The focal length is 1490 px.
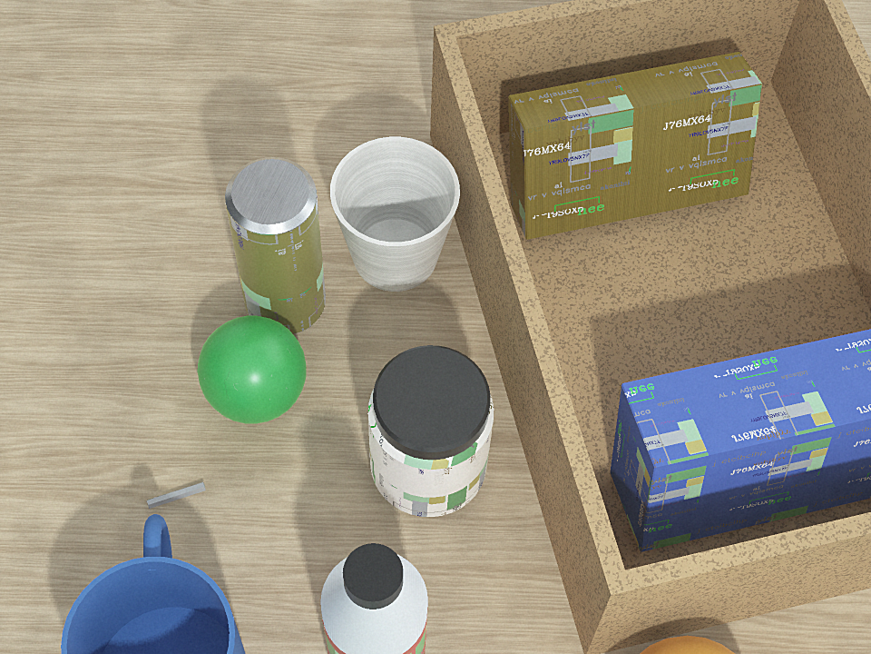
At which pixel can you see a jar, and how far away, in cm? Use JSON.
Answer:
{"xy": [430, 431], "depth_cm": 83.1}

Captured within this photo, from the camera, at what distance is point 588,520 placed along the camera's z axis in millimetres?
789

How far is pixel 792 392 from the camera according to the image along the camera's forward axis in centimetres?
84.8

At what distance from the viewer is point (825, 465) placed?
0.865 m

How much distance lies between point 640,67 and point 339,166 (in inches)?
8.94

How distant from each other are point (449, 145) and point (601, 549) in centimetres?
31.4

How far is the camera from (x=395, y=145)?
95.2 cm

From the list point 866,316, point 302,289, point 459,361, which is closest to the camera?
point 459,361

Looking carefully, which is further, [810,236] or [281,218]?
[810,236]

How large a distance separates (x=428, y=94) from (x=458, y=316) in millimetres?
179

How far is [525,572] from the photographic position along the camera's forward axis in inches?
35.43

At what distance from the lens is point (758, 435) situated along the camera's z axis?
0.830m

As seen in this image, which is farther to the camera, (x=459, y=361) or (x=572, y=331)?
(x=572, y=331)

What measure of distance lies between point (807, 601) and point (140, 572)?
39.2 centimetres

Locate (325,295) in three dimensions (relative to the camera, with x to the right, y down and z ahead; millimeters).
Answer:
(-72, -20, 972)

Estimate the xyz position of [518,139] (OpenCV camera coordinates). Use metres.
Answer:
(0.053, -0.119, 0.950)

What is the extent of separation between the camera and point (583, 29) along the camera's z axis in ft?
3.158

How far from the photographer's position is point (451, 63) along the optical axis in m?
0.927
